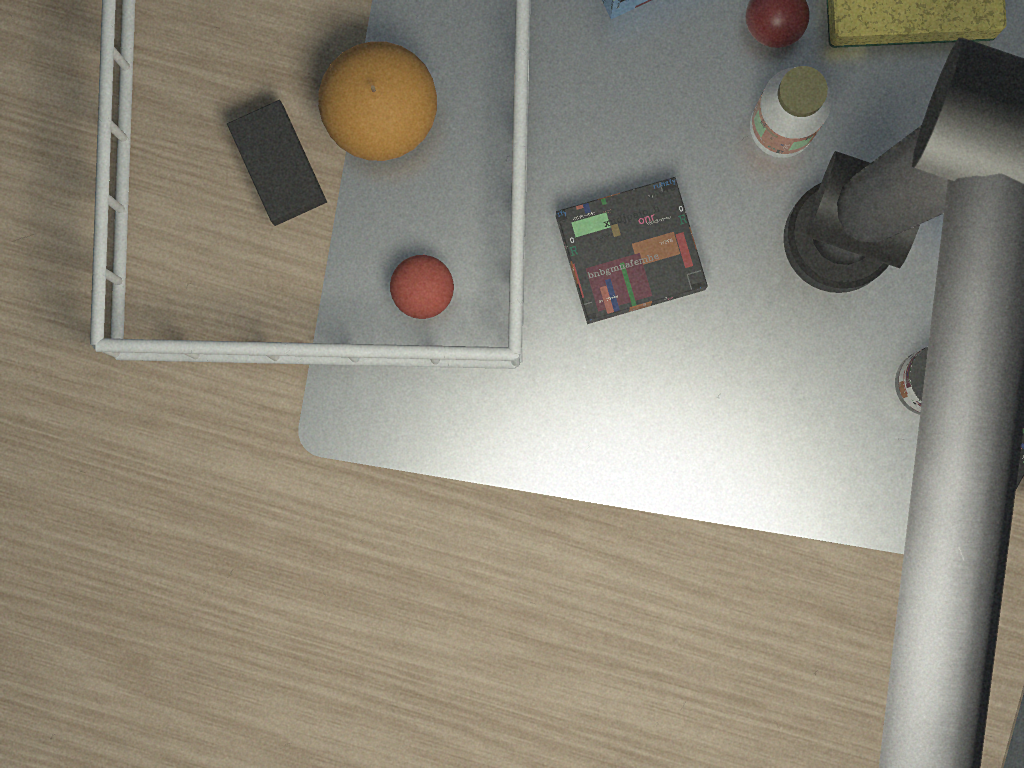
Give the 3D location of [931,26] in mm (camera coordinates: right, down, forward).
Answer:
(279, -238, 1490)

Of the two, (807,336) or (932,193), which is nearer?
(932,193)

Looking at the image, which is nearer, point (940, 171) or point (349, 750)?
point (940, 171)

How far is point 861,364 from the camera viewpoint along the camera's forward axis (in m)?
1.51

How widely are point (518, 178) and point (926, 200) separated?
43.2cm

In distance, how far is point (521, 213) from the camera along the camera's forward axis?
1.44m

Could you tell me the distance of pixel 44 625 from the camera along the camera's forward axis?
150.9 centimetres

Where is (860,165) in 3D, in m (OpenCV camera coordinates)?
(0.212, -0.133, 1.362)

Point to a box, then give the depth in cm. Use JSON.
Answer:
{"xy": [276, 162], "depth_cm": 150.1}

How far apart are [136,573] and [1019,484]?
23.50 inches

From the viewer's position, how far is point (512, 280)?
1.44 metres

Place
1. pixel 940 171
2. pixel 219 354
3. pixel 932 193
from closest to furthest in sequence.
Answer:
pixel 940 171 → pixel 932 193 → pixel 219 354

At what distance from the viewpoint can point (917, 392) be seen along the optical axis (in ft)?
4.72

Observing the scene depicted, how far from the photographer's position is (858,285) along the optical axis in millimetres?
1484

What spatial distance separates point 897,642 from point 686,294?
587mm

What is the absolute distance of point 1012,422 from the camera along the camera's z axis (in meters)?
0.91

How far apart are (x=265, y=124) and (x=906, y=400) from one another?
466mm

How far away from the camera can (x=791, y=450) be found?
1.51 meters
